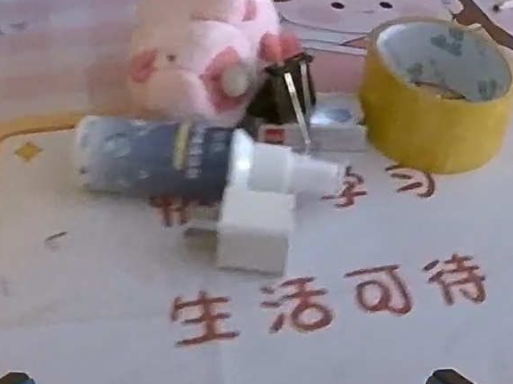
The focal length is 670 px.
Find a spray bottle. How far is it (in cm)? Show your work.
Location: (161, 158)
Edges: (73, 150), (344, 175)
Apparent span = √((344 − 73)² + (175 − 150)²) = 272 px
Physical span ≈ 11.5 cm
Depth = focal length × physical span / apparent span = 670 × 11.5 / 272 = 28.3 cm
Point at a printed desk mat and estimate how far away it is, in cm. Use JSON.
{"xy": [410, 363], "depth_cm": 23.8}
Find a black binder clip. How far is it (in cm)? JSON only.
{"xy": [287, 91], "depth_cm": 29.6}
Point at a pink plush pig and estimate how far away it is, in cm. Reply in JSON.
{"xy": [205, 42], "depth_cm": 28.6}
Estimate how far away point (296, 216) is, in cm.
28.9
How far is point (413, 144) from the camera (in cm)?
30.9
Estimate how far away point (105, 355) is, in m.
0.235
